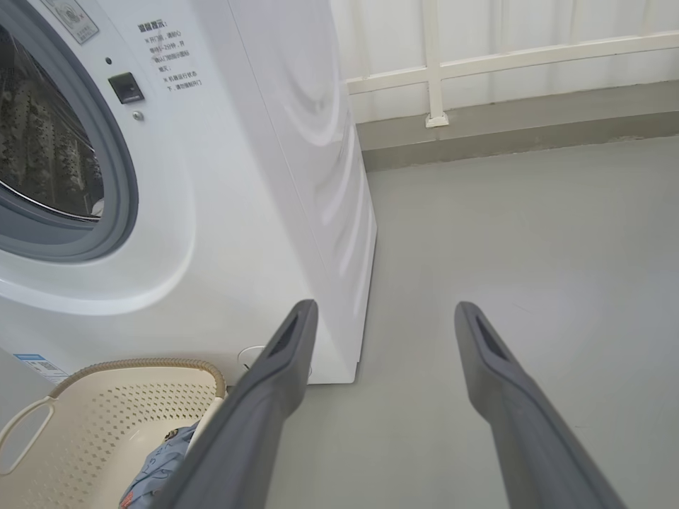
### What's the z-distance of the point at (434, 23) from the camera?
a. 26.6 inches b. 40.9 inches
b.

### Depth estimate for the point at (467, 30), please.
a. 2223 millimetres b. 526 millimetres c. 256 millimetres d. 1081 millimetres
d.

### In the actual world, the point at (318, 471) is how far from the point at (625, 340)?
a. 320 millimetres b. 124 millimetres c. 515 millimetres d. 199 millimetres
c.

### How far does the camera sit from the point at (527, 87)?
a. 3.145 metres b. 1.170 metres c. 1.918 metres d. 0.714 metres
b.

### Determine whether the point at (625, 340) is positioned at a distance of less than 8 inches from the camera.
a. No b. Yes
a.

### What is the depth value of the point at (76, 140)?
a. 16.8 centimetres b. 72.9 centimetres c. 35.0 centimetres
b.

